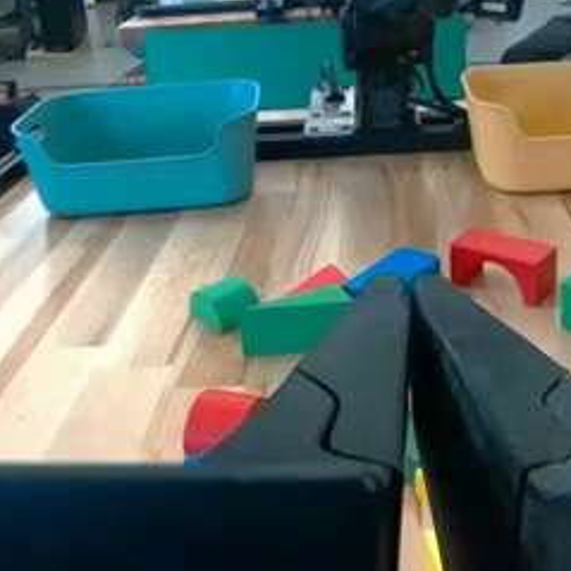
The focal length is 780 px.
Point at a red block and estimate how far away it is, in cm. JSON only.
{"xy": [223, 409], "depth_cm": 36.9}
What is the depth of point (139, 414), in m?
0.399
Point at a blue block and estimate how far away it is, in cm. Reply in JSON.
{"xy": [402, 259], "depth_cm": 48.0}
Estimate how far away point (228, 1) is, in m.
1.869
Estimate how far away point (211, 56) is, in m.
1.686
